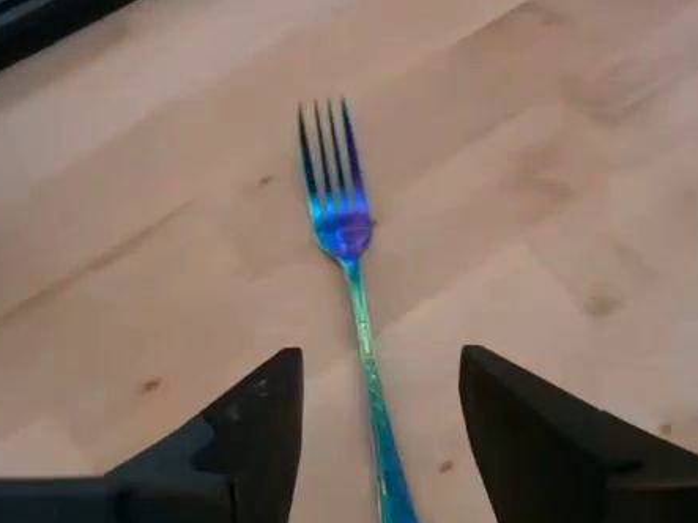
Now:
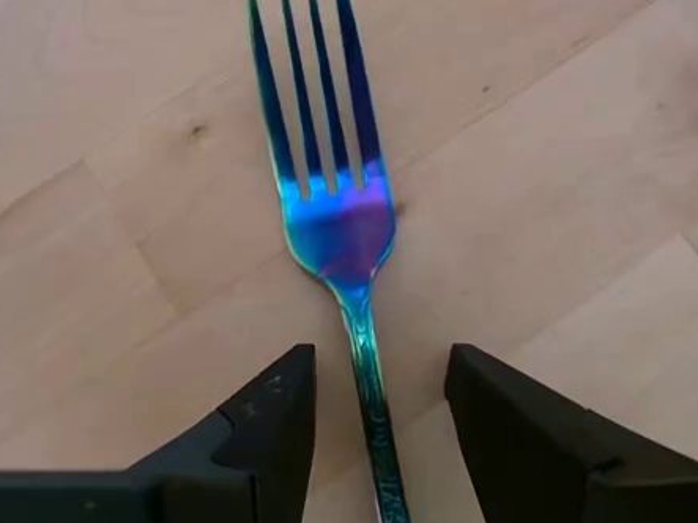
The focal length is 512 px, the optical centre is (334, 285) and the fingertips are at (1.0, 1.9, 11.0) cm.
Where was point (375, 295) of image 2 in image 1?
[362, 266]
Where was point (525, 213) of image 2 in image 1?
[442, 225]
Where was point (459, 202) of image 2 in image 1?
[408, 220]
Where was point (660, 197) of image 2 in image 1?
[510, 217]
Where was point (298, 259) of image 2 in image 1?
[320, 245]
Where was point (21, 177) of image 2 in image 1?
[159, 208]
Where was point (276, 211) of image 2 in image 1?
[308, 222]
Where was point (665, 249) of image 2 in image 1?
[512, 245]
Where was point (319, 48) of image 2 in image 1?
[334, 139]
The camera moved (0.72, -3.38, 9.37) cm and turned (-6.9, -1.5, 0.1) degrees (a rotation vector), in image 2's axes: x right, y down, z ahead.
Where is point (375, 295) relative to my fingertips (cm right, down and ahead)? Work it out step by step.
Match in image 1: (362, 266)
Lens distortion: small
Without the rotation = (362, 266) rotated by (6.9, 1.5, -0.1) degrees = (376, 204)
Parallax in y = 204 - 295 = -91 px
Pixels from centre = 204 - 285 = -81 px
Depth = (focal length * move down - pixels from centre * move ahead) / parallax = (512 * (-3.38) - (-81) * 9.37) / (-91) = (-1730.56 - (-758.97)) / (-91) = -971.59 / (-91) = 10.7 cm
Right of the camera = (x - centre x) * depth / focal length = (375 - 334) * 10.7 / 512 = 0.9 cm
Down from the camera = (y - centre y) * depth / focal length = (295 - 285) * 10.7 / 512 = 0.2 cm
From the fingertips = (right, down, depth) - fingertips = (0.9, 0.2, 10.7) - (1.0, 1.9, 11.0) = (-0.1, -1.7, -0.3) cm
If I closed now, would that point be between the fingertips? maybe
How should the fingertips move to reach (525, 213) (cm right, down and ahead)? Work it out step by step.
Match in image 1: (442, 225)
Lens distortion: small
Without the rotation = (442, 225) rotated by (6.9, 1.5, -0.1) degrees = (458, 161)
Parallax in x = 458 - 525 = -67 px
Pixels from centre = 458 - 334 = 124 px
Depth = (focal length * move right - pixels from centre * move ahead) / parallax = (512 * 0.72 - 124 * 9.37) / (-67) = (368.64 - 1161.88) / (-67) = -793.24 / (-67) = 11.8 cm
Right of the camera = (x - centre x) * depth / focal length = (525 - 334) * 11.8 / 512 = 4.4 cm
Down from the camera = (y - centre y) * depth / focal length = (213 - 285) * 11.8 / 512 = -1.7 cm
From the fingertips = (right, down, depth) - fingertips = (4.4, -1.7, 11.8) - (1.0, 1.9, 11.0) = (3.4, -3.6, 0.8) cm
If I closed now, would that point be between the fingertips? no
